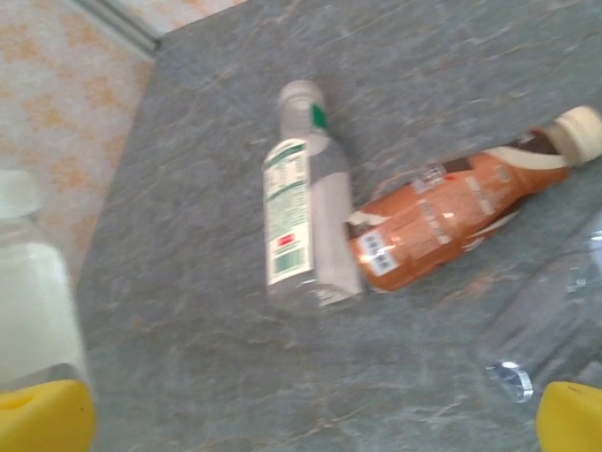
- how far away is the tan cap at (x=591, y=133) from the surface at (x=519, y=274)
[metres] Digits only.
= 0.091
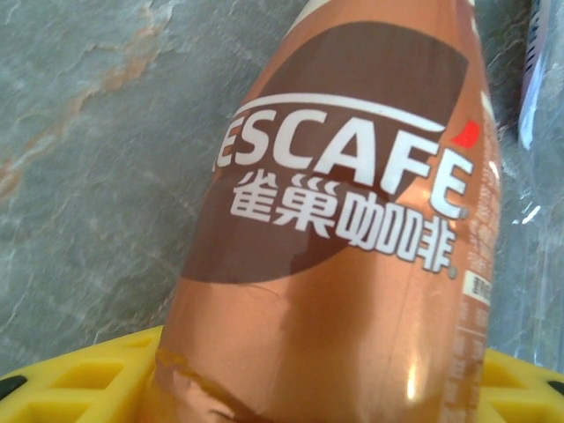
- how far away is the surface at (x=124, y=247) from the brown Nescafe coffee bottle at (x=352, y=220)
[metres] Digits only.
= 0.068
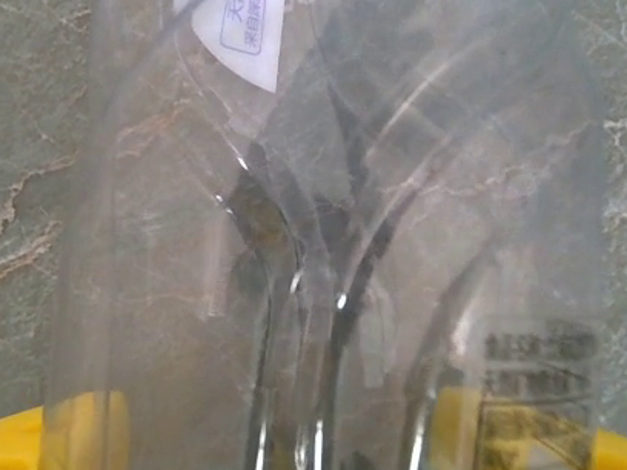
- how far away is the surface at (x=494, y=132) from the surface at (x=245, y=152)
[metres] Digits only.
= 0.041
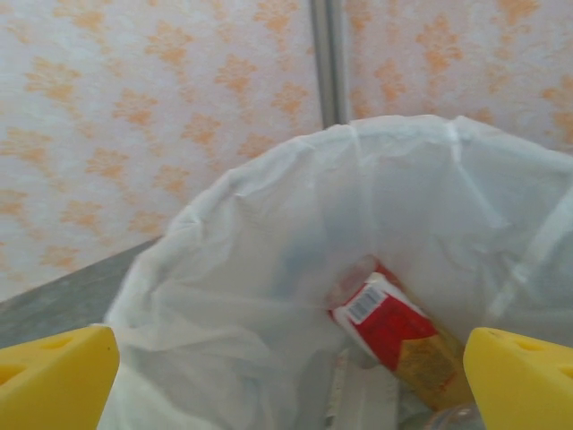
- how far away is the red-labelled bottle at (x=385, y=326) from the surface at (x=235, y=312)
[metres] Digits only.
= 0.126
